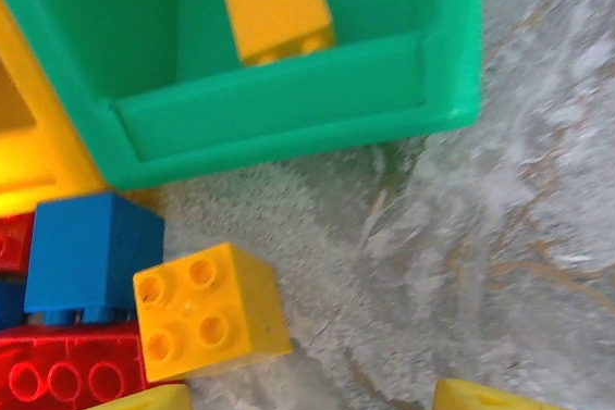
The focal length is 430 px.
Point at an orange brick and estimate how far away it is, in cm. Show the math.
Position in the image: (209, 312)
Edge pixels: (194, 253), (220, 363)
Apparent size = √((220 - 194)² + (363 - 253)²) = 113 px
Real size ≈ 3.1 cm
Depth = focal length · real size / apparent size = 430 · 3.1 / 113 = 11.8 cm
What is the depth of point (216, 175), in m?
0.17
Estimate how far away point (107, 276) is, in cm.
13.5
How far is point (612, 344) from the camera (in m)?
0.12
